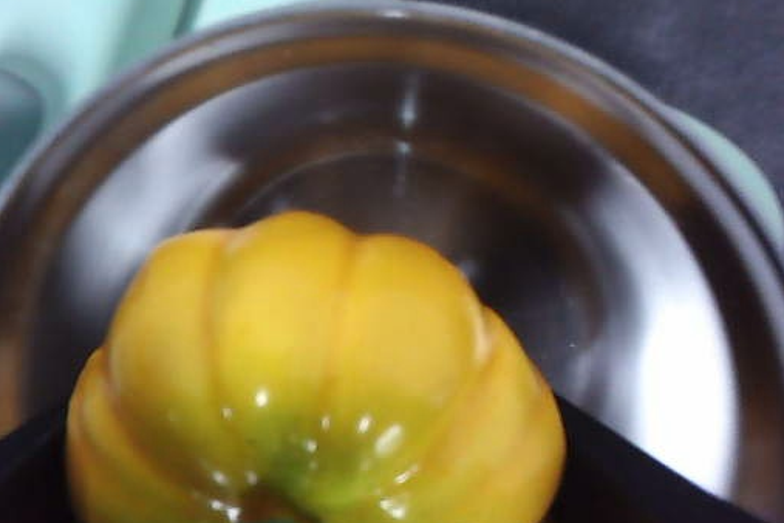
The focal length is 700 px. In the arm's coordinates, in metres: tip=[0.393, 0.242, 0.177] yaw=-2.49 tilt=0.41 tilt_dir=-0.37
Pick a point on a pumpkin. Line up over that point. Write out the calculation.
Pumpkin: at (316, 387)
Where the gripper would land: (311, 413)
Offset right in the image ≈ 0.010 m
Offset up in the image ≈ 0.014 m
Image right, in the arm's axes = (cos(yaw), sin(yaw)) = (cos(-2.49), sin(-2.49)) = (-0.795, -0.606)
Image up, in the arm's axes = (-sin(yaw), cos(yaw)) = (0.606, -0.795)
Move = offset right * image right + offset up * image up = 0.010 * (-0.795, -0.606) + 0.014 * (0.606, -0.795) = (0.001, -0.017) m
New position = tip + move = (0.393, 0.242) + (0.001, -0.017) = (0.394, 0.225) m
Distance to move = sqrt(0.001^2 + (-0.017)^2) = 0.017 m
Lined up before the move (within 0.02 m)? 0.017 < 0.02, so yes
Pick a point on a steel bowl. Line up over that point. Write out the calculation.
Steel bowl: at (419, 78)
Where the gripper would land: (311, 413)
Offset right in the image ≈ 0.016 m
Offset up in the image ≈ 0.065 m
Image right, in the arm's axes = (cos(yaw), sin(yaw)) = (cos(-2.49), sin(-2.49)) = (-0.795, -0.606)
Image up, in the arm's axes = (-sin(yaw), cos(yaw)) = (0.606, -0.795)
Move = offset right * image right + offset up * image up = 0.016 * (-0.795, -0.606) + 0.065 * (0.606, -0.795) = (0.027, -0.061) m
New position = tip + move = (0.393, 0.242) + (0.027, -0.061) = (0.420, 0.181) m
Distance to move = sqrt(0.027^2 + (-0.061)^2) = 0.067 m
Lined up before the move (within 0.02 m)? 0.067 >= 0.02, so no
